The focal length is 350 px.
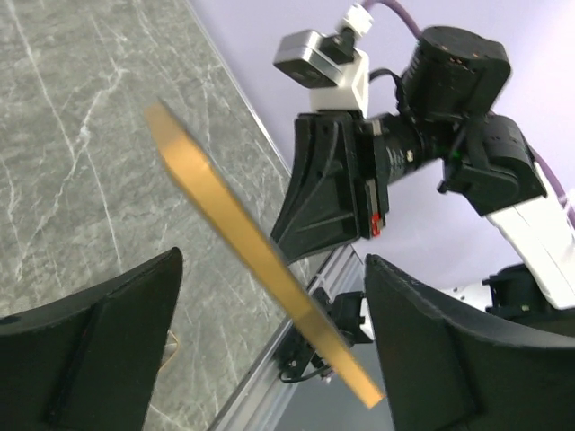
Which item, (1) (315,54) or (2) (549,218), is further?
(2) (549,218)

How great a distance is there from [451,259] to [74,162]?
2.488 ft

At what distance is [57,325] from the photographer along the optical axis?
0.235 feet

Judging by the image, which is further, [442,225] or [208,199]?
[442,225]

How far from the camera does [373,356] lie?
30.08 inches

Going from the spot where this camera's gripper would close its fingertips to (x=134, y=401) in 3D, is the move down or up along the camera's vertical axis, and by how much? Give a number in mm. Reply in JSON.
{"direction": "down", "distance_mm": 37}

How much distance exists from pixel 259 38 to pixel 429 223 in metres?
0.55

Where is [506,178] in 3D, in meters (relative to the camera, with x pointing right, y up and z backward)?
(0.181, 0.033, -0.286)

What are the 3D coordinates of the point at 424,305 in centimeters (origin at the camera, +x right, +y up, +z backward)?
(3.5, -2.2, -8.9)

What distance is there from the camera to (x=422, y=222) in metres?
0.79

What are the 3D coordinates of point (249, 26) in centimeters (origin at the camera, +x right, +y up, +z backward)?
(-8.0, 41.5, -75.7)

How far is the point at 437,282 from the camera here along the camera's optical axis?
2.768ft

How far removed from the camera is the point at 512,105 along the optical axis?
1.978 feet

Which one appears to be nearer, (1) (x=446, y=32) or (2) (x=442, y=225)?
(1) (x=446, y=32)

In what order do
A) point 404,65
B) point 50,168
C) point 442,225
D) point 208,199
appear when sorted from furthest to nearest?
1. point 442,225
2. point 404,65
3. point 50,168
4. point 208,199

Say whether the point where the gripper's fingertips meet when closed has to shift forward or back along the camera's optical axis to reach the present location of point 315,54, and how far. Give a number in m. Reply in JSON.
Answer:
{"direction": "forward", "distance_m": 0.093}

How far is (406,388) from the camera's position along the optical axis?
9.4 cm

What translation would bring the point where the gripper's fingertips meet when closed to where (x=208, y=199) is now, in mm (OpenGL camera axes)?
(-19, 23, 37)

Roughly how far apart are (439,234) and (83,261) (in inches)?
27.20

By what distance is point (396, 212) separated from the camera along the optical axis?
807mm

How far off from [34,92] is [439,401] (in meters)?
0.56

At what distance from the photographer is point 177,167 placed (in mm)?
108

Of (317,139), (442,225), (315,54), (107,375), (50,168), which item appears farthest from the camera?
(442,225)

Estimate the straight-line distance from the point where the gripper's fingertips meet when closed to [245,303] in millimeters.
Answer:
475

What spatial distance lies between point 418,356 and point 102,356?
0.08m

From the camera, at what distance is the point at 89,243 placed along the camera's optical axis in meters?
0.45

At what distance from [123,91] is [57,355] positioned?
1.891ft
